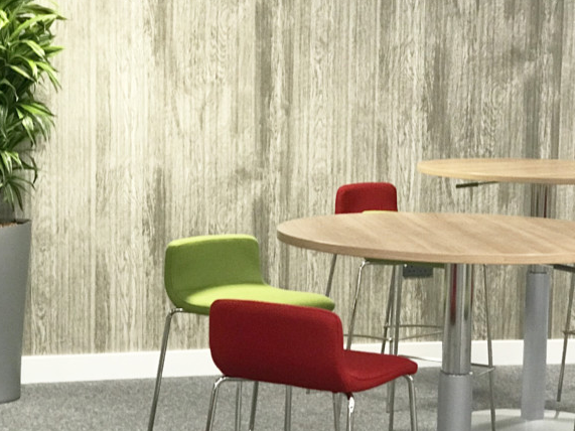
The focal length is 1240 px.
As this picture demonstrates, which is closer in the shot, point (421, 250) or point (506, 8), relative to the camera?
point (421, 250)

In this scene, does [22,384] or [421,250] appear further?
[22,384]

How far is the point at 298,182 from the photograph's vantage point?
256 inches

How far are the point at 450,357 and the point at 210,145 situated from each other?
123 inches

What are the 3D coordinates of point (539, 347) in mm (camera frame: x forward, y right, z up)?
(5375, 1102, -580)

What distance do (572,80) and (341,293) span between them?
67.4 inches

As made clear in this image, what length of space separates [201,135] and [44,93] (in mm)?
801

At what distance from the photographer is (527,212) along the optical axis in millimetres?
6277

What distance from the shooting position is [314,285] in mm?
6618

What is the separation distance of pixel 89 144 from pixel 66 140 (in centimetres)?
11

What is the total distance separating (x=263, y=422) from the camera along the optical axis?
17.7ft

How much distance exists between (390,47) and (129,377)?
2179 millimetres

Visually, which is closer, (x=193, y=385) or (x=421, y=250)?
(x=421, y=250)

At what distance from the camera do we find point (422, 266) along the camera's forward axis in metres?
6.58

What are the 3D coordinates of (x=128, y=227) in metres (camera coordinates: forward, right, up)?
(6.34, -0.80, -0.06)

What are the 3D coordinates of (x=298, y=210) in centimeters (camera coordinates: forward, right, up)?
(652, 6, 2)

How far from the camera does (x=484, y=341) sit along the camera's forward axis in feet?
22.2

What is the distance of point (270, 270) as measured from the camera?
6533 millimetres

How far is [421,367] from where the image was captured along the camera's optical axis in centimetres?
661

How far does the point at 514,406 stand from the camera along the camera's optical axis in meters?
5.80

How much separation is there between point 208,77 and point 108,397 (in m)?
1.69
